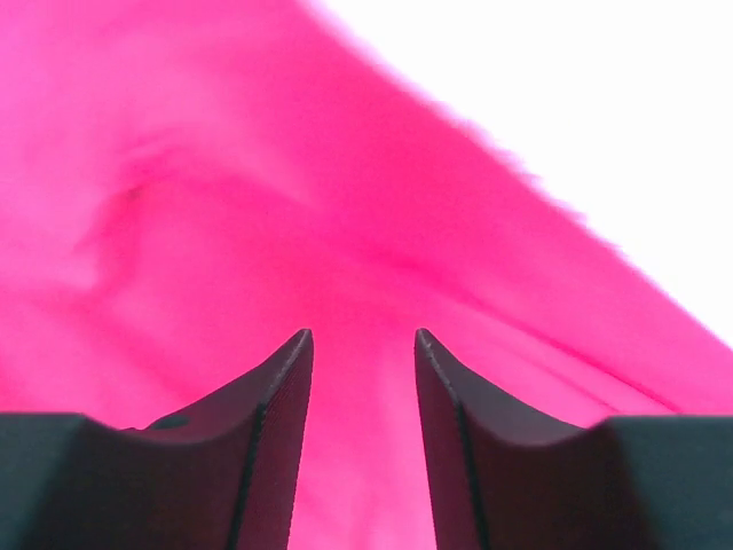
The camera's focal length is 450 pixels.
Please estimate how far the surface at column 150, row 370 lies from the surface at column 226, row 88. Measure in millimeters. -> Looks like 149 millimeters.
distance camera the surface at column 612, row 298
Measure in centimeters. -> I'd say 21.3 centimeters.
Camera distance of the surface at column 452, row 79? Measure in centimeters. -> Roughly 19.3 centimeters from the viewpoint.
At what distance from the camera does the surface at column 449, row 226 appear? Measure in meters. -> The depth is 0.205 meters.
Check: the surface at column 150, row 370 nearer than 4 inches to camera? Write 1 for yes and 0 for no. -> 0
